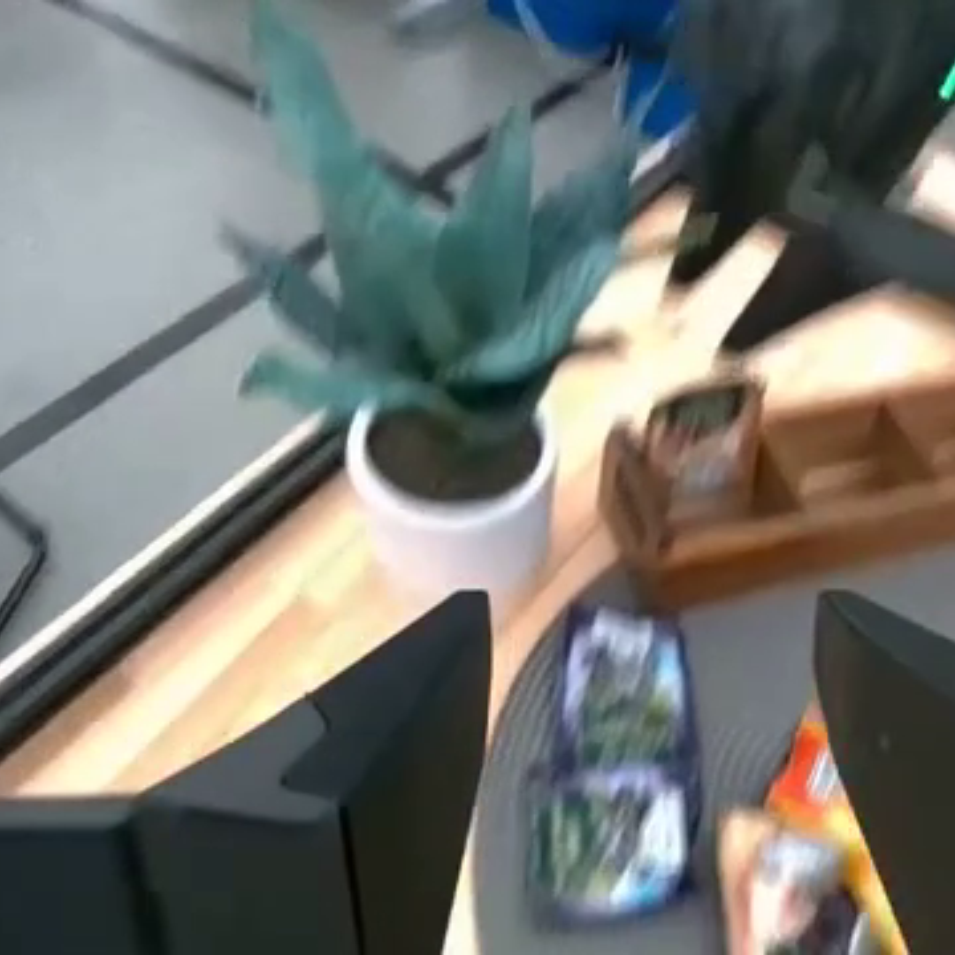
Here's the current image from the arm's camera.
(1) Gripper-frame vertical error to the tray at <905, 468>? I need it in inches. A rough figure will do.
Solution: 4 down
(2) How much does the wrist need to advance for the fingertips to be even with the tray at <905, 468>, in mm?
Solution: 343
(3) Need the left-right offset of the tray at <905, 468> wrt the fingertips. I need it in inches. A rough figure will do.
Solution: 6 right
